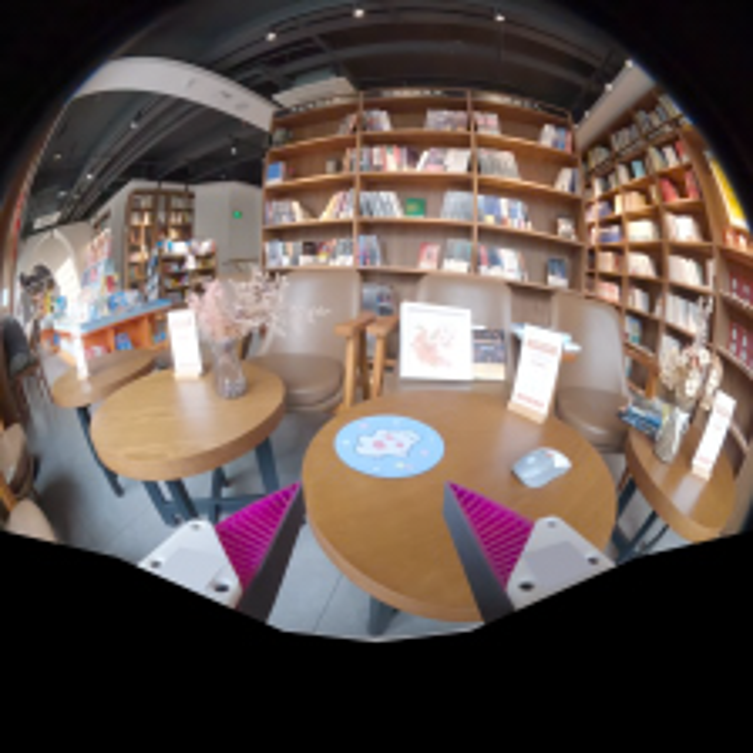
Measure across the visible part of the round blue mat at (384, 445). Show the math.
Real size ≈ 20.4 cm
Edge pixels: (334, 445), (442, 445)
Apparent size = 442 - 334 = 108 px
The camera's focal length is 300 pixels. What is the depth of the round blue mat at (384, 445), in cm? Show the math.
Depth = focal length * real size / apparent size = 300 * 20.4 / 108 = 56.7 cm
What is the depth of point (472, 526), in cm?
10.5
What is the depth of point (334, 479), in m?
0.450
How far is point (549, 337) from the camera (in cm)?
58.0
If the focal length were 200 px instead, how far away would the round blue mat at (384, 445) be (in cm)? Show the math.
Depth = focal length * real size / apparent size = 200 * 20.4 / 108 = 37.8 cm
